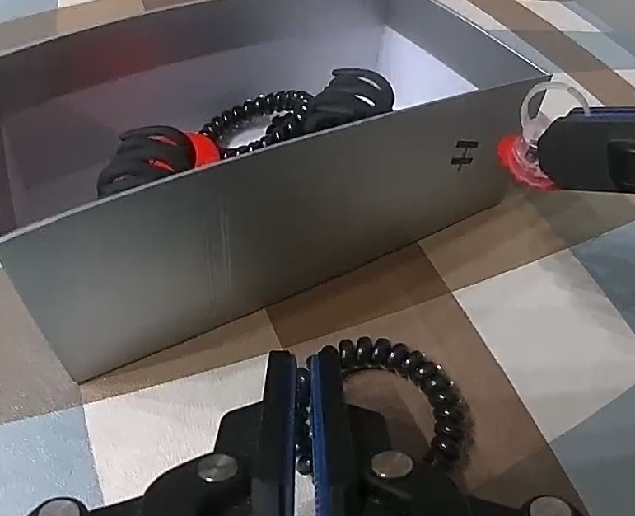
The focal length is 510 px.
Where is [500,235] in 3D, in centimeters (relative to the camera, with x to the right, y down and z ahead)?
(7.4, -0.9, 19.6)

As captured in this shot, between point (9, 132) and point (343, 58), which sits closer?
point (9, 132)

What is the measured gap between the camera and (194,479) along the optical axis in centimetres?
7.6

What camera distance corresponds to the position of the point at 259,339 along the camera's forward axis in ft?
0.512

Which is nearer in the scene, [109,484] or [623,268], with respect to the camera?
[109,484]

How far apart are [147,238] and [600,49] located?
40.4 cm

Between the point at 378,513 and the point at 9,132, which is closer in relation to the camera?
the point at 378,513

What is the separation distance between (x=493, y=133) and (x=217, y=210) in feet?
0.333

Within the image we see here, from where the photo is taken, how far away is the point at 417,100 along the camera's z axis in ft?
0.739

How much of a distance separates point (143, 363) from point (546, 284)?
0.481ft

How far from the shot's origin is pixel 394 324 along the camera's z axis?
0.538 ft

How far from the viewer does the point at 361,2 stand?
21.3 cm

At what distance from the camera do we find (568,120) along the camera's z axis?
11.3 cm

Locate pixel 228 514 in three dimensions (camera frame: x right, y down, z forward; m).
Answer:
(-0.014, 0.041, 0.073)

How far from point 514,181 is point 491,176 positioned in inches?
1.63

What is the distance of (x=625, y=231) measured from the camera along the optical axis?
0.207 m

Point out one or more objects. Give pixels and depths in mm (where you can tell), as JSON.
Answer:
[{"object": "grey open box", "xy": [218, 248], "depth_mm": 130}, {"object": "black spiral hair tie", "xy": [441, 405]}]

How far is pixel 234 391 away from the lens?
144mm
